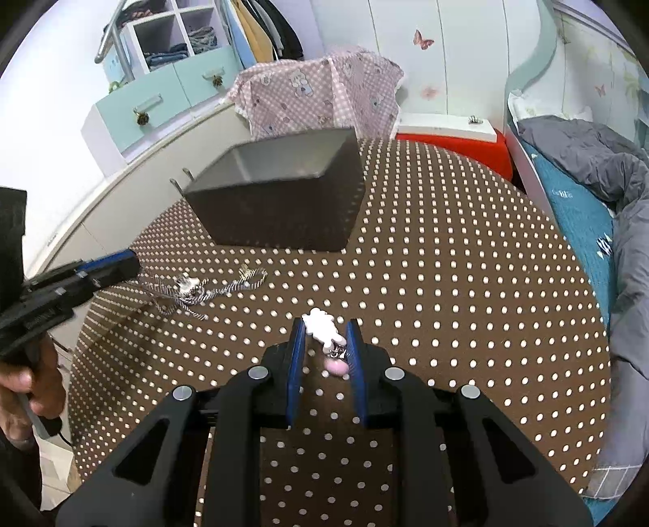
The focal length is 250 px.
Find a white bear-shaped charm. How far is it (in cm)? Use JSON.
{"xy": [319, 322], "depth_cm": 13.0}
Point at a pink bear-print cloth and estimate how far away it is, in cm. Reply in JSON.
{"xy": [345, 88], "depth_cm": 75.6}
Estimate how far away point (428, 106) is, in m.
1.214
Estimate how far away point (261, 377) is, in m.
0.075
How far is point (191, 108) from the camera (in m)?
0.797
